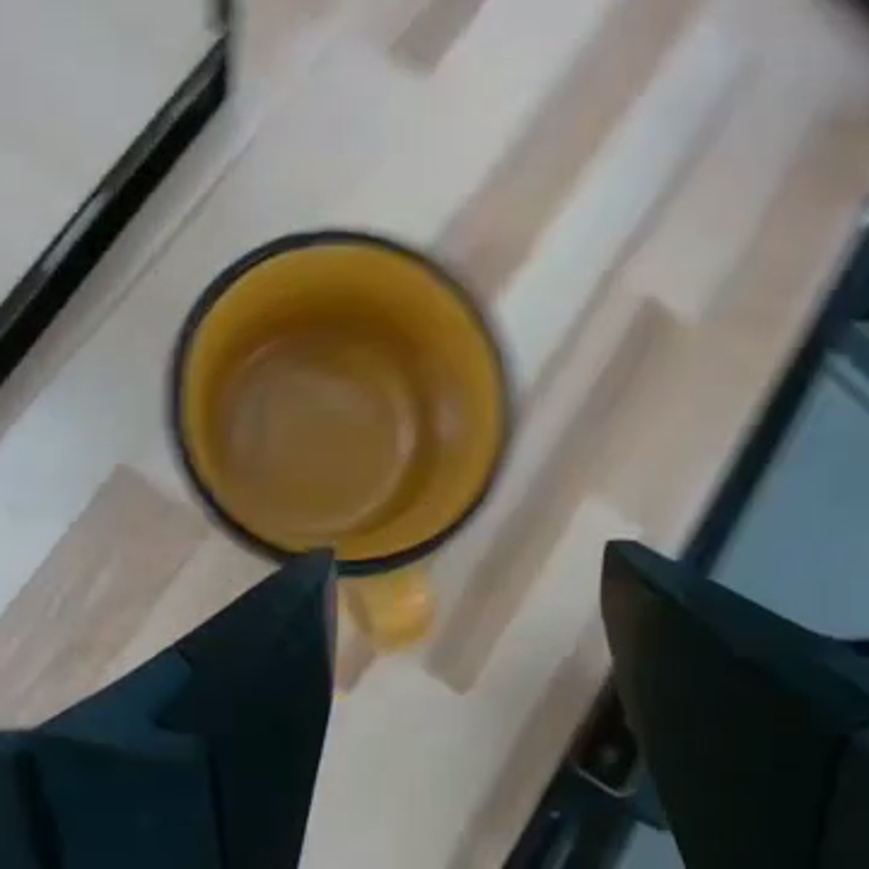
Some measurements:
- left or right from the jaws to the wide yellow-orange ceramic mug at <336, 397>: left
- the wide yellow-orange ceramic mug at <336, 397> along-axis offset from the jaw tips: 22.7 cm
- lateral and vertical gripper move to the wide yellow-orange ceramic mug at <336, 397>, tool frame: left: 3.6 cm and down: 4.1 cm
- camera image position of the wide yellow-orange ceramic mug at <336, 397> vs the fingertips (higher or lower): higher
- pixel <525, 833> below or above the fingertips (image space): below
